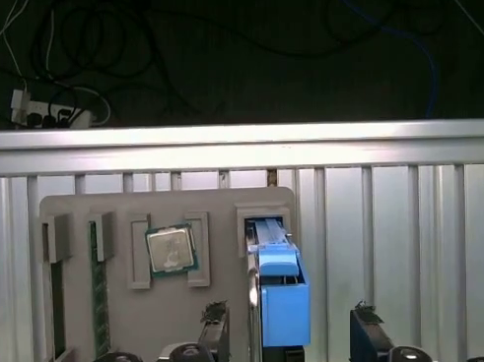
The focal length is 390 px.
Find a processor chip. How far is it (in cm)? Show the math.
Location: (169, 249)
Edge pixels: (148, 252), (195, 245)
Apparent size = sqrt((195 - 148)^2 + (252 - 245)^2) = 48 px
Real size: about 3.7 cm
Depth = focal length * real size / apparent size = 390 * 3.7 / 48 = 30.1 cm
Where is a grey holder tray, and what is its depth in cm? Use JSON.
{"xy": [79, 209], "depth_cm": 31.0}
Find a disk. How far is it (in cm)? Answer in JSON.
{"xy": [280, 295], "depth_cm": 16.4}
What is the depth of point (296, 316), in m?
0.165
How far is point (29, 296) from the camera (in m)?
0.317
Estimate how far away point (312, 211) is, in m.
0.323
